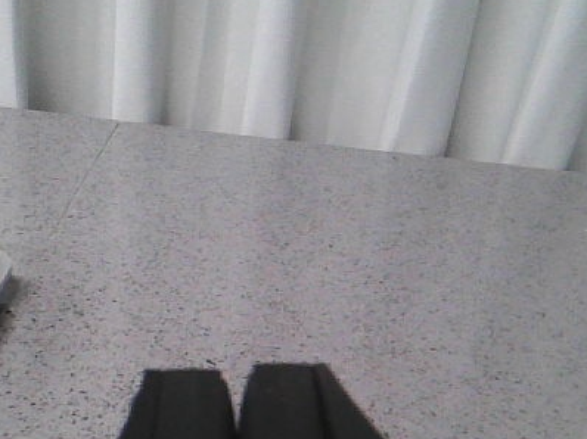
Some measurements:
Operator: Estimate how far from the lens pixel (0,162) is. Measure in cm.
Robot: It's about 58.2 centimeters away.
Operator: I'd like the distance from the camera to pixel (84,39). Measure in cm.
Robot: Depth: 70.7 centimeters.
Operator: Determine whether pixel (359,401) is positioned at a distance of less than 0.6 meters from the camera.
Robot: Yes
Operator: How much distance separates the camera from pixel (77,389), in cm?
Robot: Approximately 36.5 centimeters.
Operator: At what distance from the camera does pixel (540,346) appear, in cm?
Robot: It's roughly 46.4 centimeters from the lens.
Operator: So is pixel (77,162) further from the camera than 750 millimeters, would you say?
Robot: No
